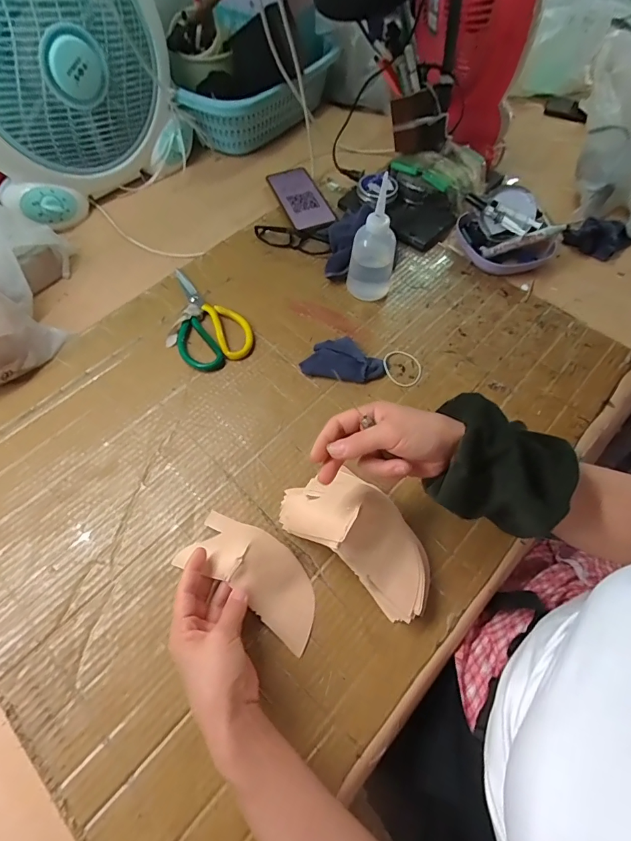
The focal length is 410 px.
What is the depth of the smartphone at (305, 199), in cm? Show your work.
Edges: (285, 170), (319, 228)
True span parallel to the image plane ~ 11.6 cm
Apparent span = sqrt((319 - 285)**2 + (228 - 170)**2) = 67 px
Distance from the camera = focal length * true span / apparent span = 410 * 11.6 / 67 = 71.0 cm
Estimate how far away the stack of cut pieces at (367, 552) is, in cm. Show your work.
Edges: (284, 491), (424, 609)
True span parallel to the image plane ~ 19.0 cm
Apparent span = sqrt((424 - 284)**2 + (609 - 491)**2) = 183 px
Distance from the camera = focal length * true span / apparent span = 410 * 19.0 / 183 = 42.6 cm
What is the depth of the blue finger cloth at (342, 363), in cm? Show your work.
Edges: (300, 362), (385, 374)
True span parallel to the image plane ~ 11.7 cm
Apparent span = sqrt((385 - 300)**2 + (374 - 362)**2) = 86 px
Distance from the camera = focal length * true span / apparent span = 410 * 11.7 / 86 = 55.8 cm
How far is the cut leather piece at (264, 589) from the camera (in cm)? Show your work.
Edges: (176, 554), (305, 650)
True span parallel to the image plane ~ 16.6 cm
Apparent span = sqrt((305 - 176)**2 + (650 - 554)**2) = 161 px
Distance from the camera = focal length * true span / apparent span = 410 * 16.6 / 161 = 42.3 cm
